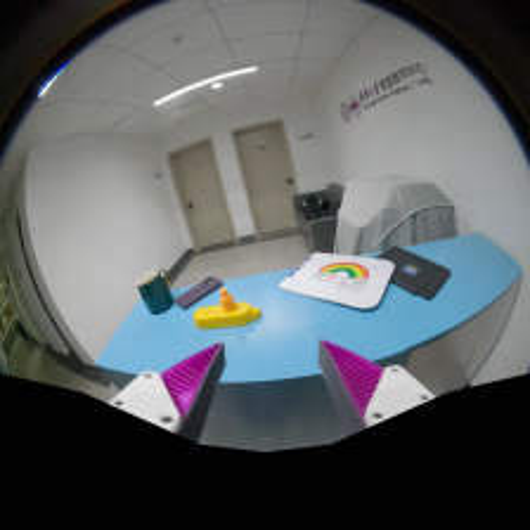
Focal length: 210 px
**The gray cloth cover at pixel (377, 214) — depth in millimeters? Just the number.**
798

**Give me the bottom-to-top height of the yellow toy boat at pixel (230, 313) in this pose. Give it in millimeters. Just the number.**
55

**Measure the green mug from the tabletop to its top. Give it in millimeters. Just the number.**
111

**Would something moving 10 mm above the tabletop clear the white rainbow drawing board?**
no

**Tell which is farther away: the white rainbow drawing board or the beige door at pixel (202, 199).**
beige door

